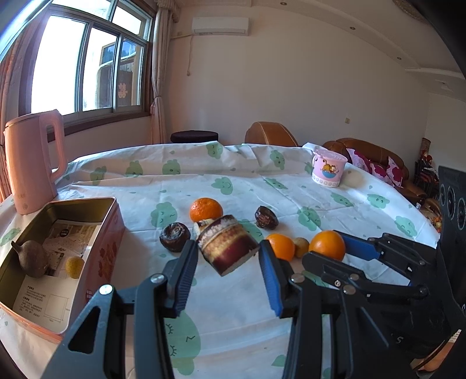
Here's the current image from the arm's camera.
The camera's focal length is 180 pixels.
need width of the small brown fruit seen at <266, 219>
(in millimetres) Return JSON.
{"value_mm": 36}
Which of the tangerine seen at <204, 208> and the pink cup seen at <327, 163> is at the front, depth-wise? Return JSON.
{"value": "tangerine"}
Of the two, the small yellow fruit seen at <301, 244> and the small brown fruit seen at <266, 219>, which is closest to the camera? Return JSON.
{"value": "small yellow fruit"}
